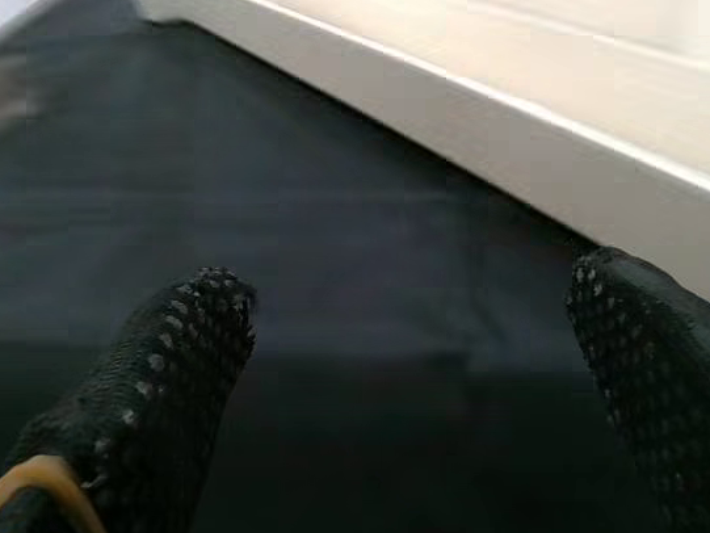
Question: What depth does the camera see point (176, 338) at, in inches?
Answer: About 2.9 in.

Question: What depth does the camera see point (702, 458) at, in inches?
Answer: About 2.5 in.

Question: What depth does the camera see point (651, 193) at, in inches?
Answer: About 5.6 in.

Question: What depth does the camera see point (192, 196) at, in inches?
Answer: About 9.5 in.

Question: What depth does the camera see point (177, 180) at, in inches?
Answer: About 9.9 in.

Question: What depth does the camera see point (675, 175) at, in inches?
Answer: About 5.3 in.

